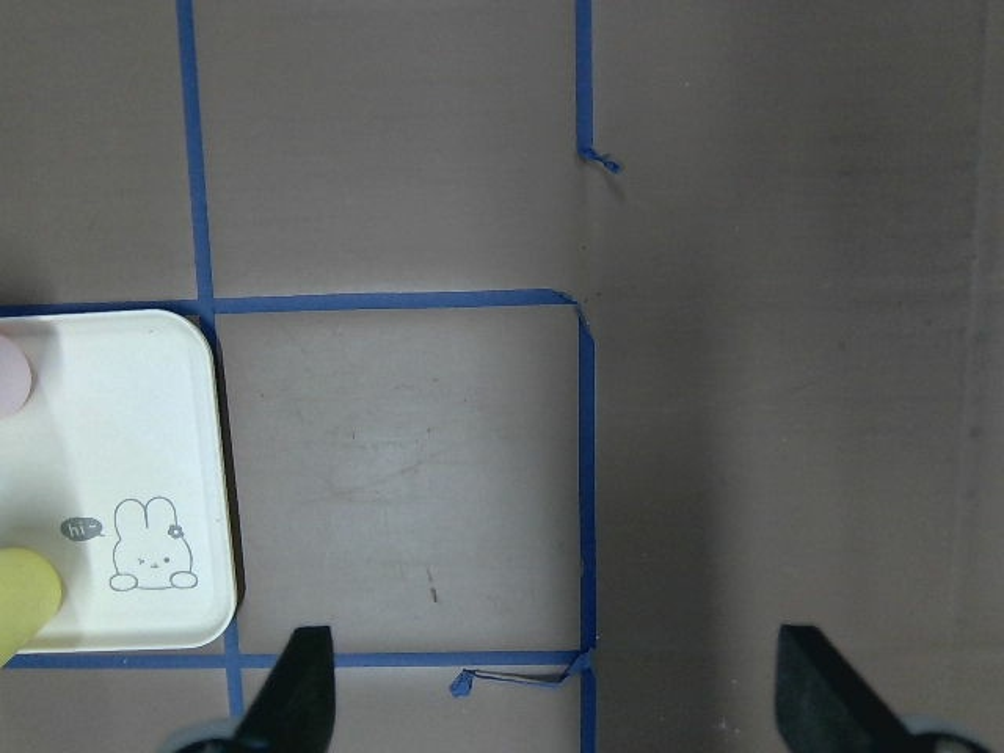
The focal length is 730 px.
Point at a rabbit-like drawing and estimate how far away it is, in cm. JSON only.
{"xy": [151, 556], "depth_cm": 48.5}
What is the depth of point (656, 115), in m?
0.439
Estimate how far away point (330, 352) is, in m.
0.465
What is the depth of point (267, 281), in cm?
46.0
